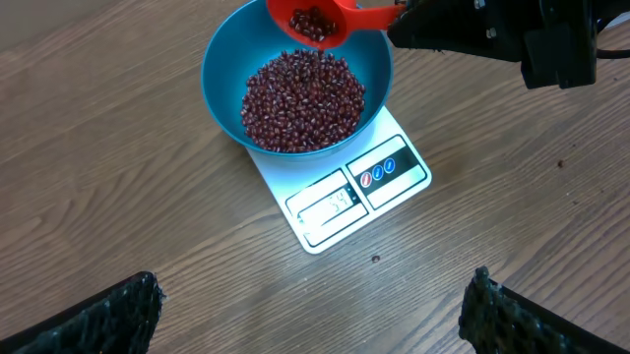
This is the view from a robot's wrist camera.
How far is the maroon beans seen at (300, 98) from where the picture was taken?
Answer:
12.4 in.
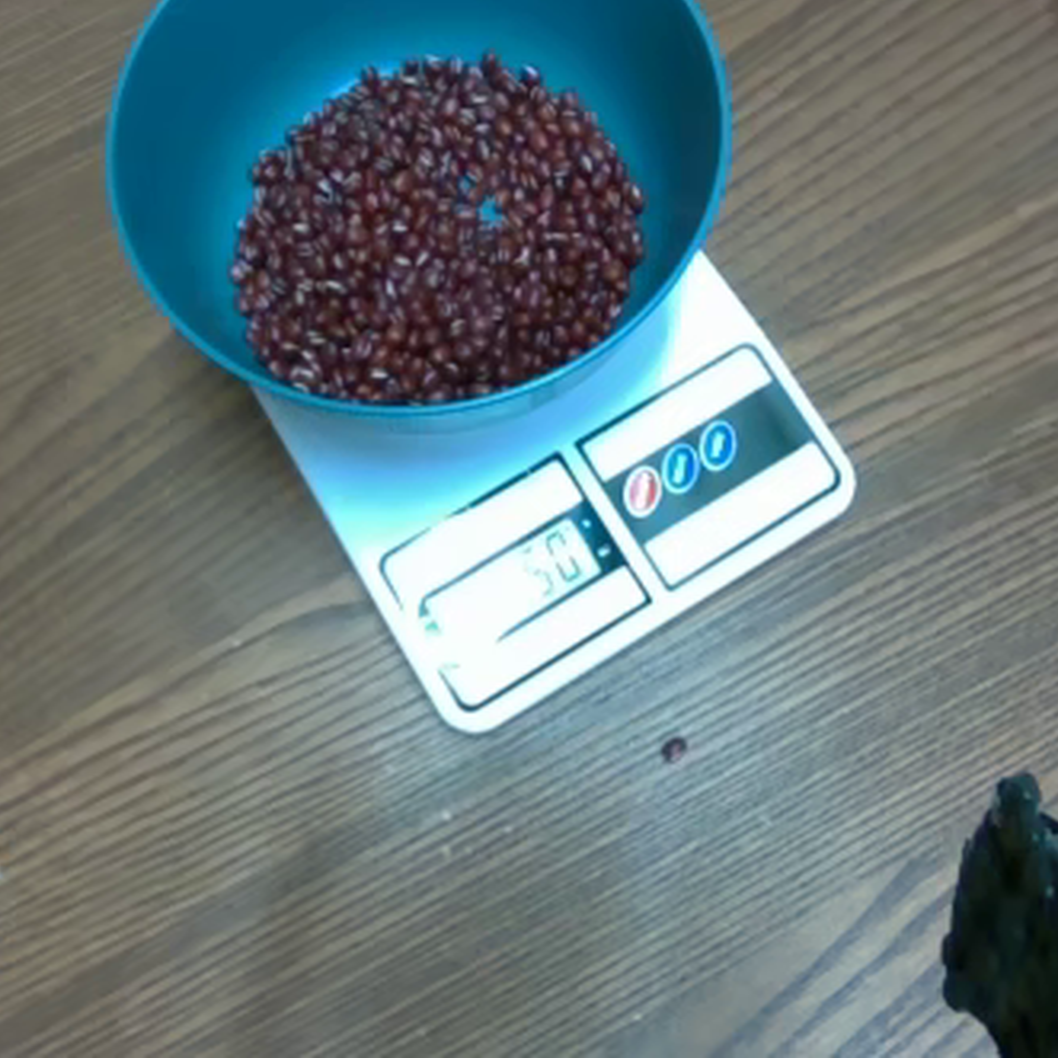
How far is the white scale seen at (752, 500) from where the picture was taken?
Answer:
12.9 in.
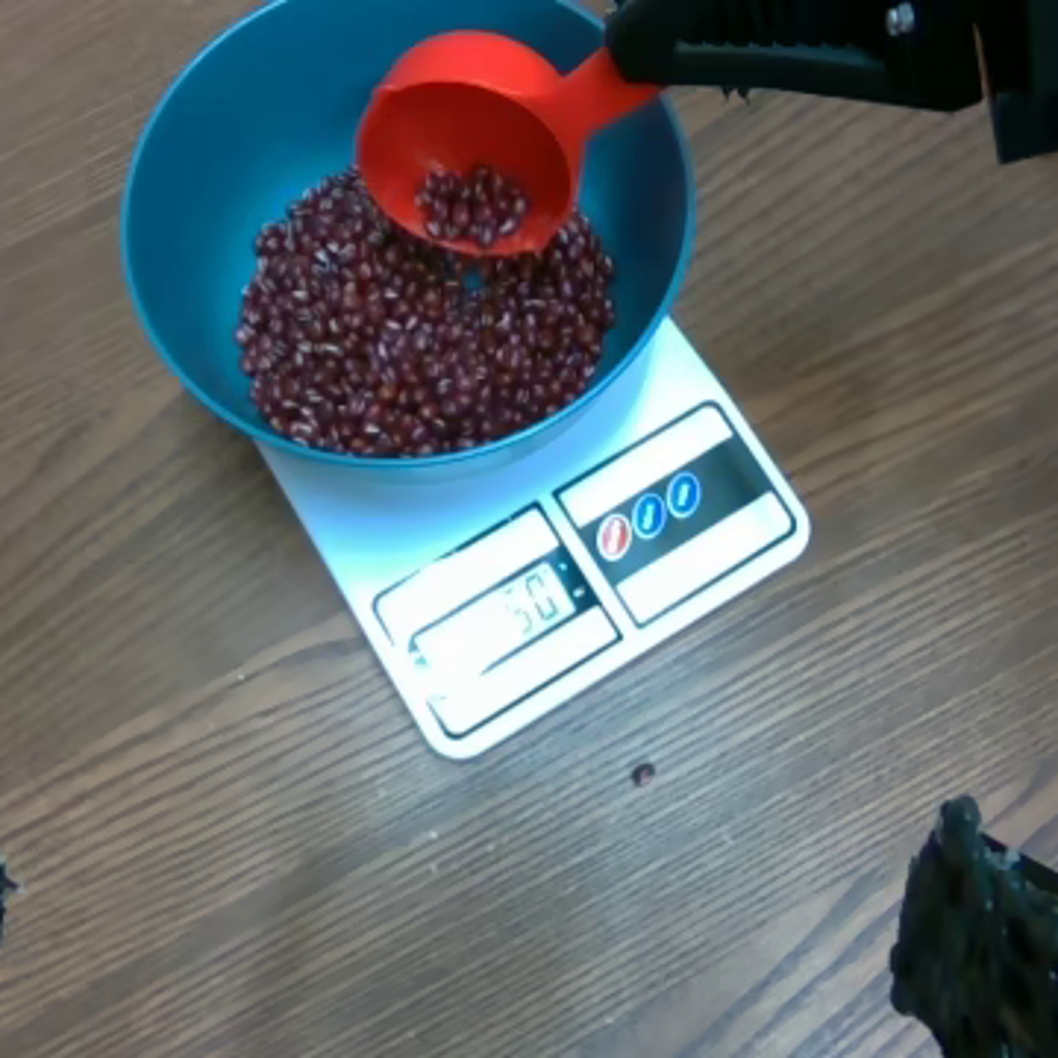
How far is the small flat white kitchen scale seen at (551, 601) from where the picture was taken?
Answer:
12.8 in.
